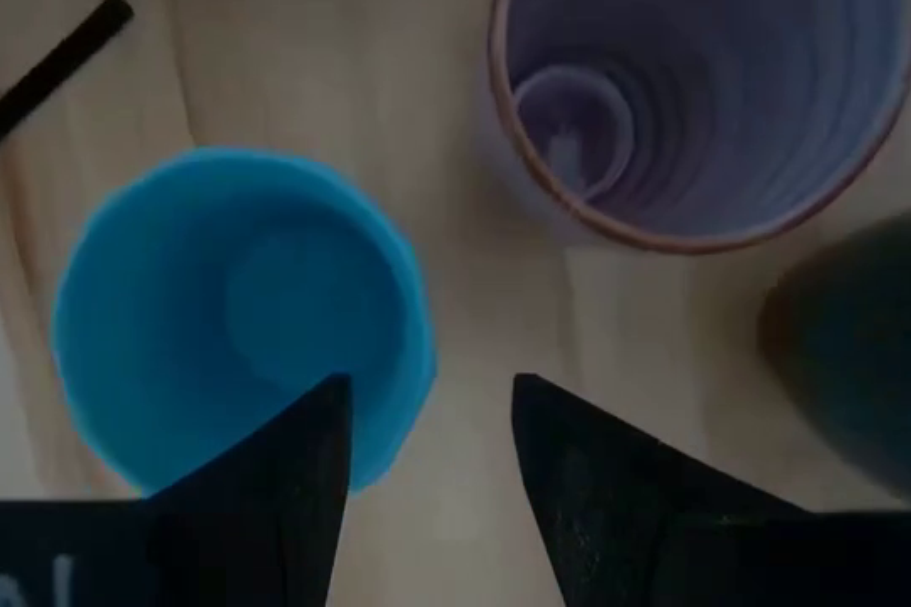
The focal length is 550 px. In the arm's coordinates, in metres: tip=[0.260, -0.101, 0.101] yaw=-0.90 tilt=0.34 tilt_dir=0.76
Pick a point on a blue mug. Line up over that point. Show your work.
Blue mug: at (242, 351)
Where the gripper would land: (439, 394)
Error right in the image ≈ -0.071 m
Error up in the image ≈ 0.002 m
Image right, in the arm's axes = (cos(yaw), sin(yaw)) = (cos(-0.90), sin(-0.90)) = (0.622, -0.783)
Image up, in the arm's axes = (-sin(yaw), cos(yaw)) = (0.783, 0.622)
Move = error right × image right + error up × image up = -0.071 × (0.622, -0.783) + 0.002 × (0.783, 0.622) = (-0.043, 0.057) m
New position = tip + move = (0.260, -0.101) + (-0.043, 0.057) = (0.217, -0.044) m
Length of the move = √((-0.043)² + 0.057²) = 0.071 m
Lined up to begin with (within 0.02 m)? 0.071 ≥ 0.02, so no
